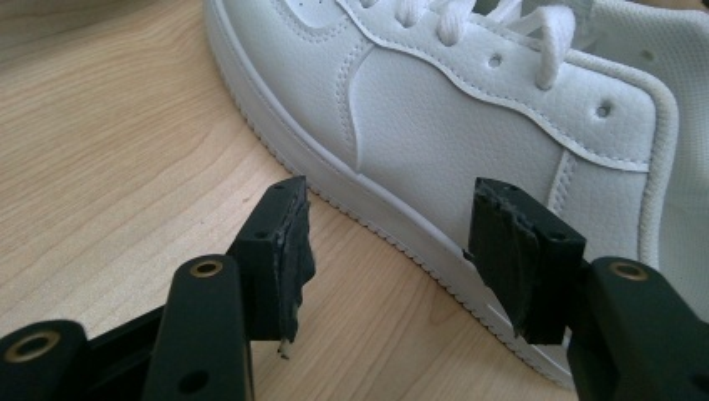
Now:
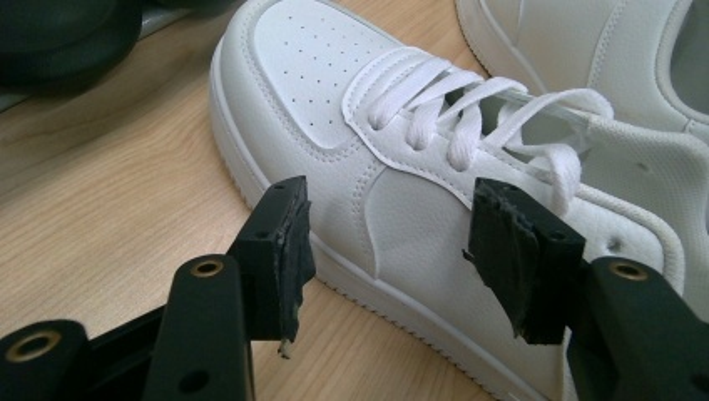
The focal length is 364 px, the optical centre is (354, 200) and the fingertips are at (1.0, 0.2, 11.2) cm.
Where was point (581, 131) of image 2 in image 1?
[583, 14]
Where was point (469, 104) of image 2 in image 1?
out of view
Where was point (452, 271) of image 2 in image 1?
[437, 159]
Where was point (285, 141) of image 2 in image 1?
[272, 20]
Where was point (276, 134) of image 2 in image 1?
[264, 14]
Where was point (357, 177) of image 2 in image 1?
[343, 58]
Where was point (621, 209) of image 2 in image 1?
[615, 71]
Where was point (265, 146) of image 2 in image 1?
[252, 27]
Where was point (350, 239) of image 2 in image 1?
[333, 126]
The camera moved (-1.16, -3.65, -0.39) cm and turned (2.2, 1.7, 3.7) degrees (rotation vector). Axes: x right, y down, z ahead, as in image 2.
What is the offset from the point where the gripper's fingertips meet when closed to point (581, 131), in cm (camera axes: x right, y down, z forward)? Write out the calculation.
Same point in image 1: (583, 14)
Lens distortion: small
Corrected for the turn = (583, 14) rotated by (-2.2, -1.7, -3.7) degrees = (553, 21)
Disparity in y = 21 - 131 = -110 px
Pixels from centre = 21 - 200 = -179 px
Depth = (focal length * move down - pixels from centre * move ahead) / disparity = (364 * (-3.65) - (-179) * (-0.39)) / (-110) = (-1328.6 - 69.81) / (-110) = -1398.41 / (-110) = 12.7 cm
Right of the camera = (x - centre x) * depth / focal length = (581 - 354) * 12.7 / 364 = 7.9 cm
Down from the camera = (y - centre y) * depth / focal length = (131 - 200) * 12.7 / 364 = -2.4 cm
Offset = (right, down, depth) - fingertips = (7.9, -2.4, 12.7) - (1.0, 0.2, 11.2) = (6.9, -2.6, 1.5) cm
Would the fingertips close on that exact spot? no
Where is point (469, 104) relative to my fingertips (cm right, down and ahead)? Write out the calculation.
Same point in image 1: out of view, so can't triangulate
Depth by eye ~ 13.3 cm
Right of the camera = (x - centre x) * depth / focal length = (469 - 354) * 13.3 / 364 = 4.2 cm
Down from the camera = (y - centre y) * depth / focal length = (104 - 200) * 13.3 / 364 = -3.5 cm
Offset = (right, down, depth) - fingertips = (4.2, -3.5, 13.3) - (1.0, 0.2, 11.2) = (3.2, -3.7, 2.1) cm
Would the fingertips close on that exact spot? no
